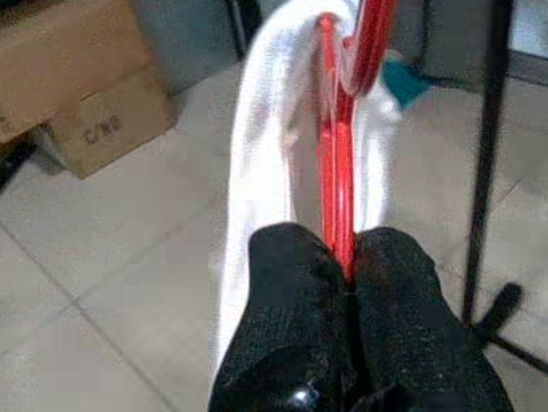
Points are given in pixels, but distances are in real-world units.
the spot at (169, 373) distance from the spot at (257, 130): 91.9 centimetres
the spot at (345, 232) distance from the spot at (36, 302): 119.1 centimetres
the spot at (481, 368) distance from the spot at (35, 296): 124.1 centimetres
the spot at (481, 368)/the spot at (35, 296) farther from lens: the spot at (35, 296)
